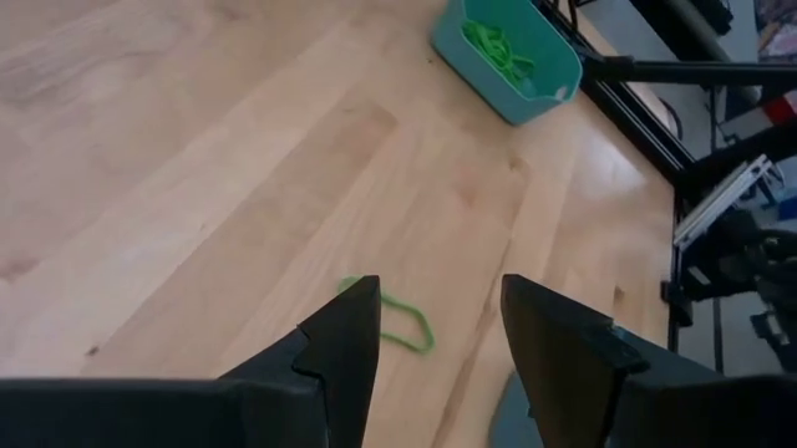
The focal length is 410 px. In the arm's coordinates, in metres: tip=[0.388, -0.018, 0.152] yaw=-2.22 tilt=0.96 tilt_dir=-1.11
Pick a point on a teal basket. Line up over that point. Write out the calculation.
Teal basket: at (536, 39)
Spot straight below the gripper: (273, 367)
Offset right in the picture: about 0.214 m
Offset up in the picture: about 0.348 m
Picture right, in the arm's axes = (cos(yaw), sin(yaw)) = (cos(-2.22), sin(-2.22)) = (-0.605, -0.797)
Picture up, in the arm's axes = (-sin(yaw), cos(yaw)) = (0.797, -0.605)
Move = offset right * picture right + offset up * picture up = 0.214 * (-0.605, -0.797) + 0.348 * (0.797, -0.605) = (0.148, -0.381) m
Target = tip + move = (0.388, -0.018) + (0.148, -0.381) = (0.536, -0.399) m
Length of the move = sqrt(0.148^2 + (-0.381)^2) = 0.409 m
Already lined up (within 0.02 m)? 0.409 >= 0.02, so no
